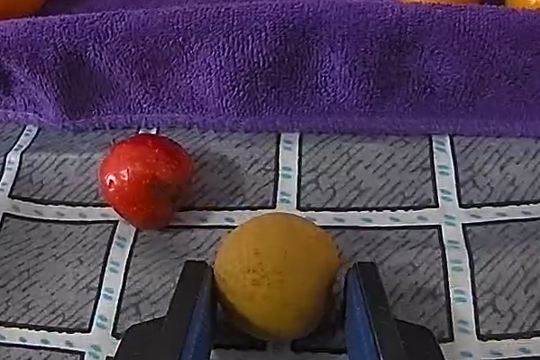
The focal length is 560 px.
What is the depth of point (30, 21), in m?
0.14
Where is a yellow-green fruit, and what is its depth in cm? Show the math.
Position in the image: (273, 271)
Edges: (259, 337), (287, 213)
Size in pixels = sqrt((287 - 259)^2 + (337 - 213)^2) = 127 px
Physical size ≈ 2.7 cm
Depth = focal length * physical size / size in pixels = 560 * 2.7 / 127 = 11.9 cm
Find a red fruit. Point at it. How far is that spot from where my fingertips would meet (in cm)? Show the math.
Where the fingertips would meet: pixel (286, 291), depth ≈ 12.9 cm
Red fruit: pixel (148, 172), depth ≈ 13.0 cm
Forward = object depth - fingertip depth = 13.0 - 12.9 = 0.1 cm
Right of the fingertips ≈ -3.3 cm
Down from the fingertips ≈ -2.8 cm
Total distance = sqrt(forward^2 + right^2 + down^2) = sqrt(0.1^2 + (-3.3)^2 + (-2.8)^2) = 4.3 cm
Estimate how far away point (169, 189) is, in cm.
13.2
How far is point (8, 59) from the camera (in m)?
0.15
